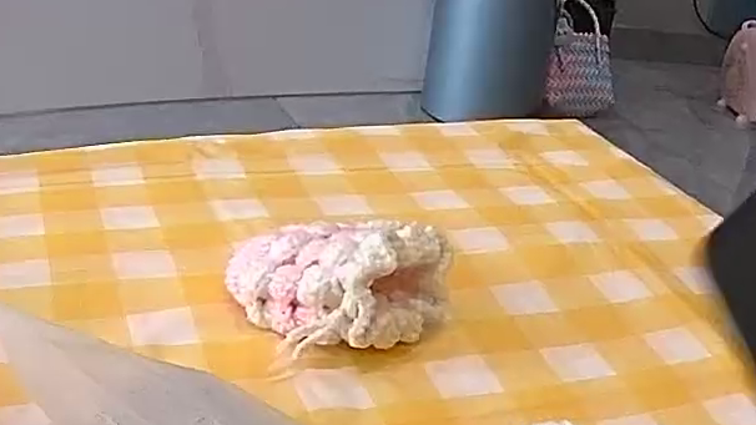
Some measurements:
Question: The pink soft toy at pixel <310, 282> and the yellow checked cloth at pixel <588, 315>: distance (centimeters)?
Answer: approximately 16.0 cm

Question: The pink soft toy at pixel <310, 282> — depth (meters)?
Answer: approximately 0.400 m

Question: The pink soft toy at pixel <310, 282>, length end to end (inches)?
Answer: approximately 3.9 in

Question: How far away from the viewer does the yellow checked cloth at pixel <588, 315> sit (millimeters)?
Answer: approximately 460 mm

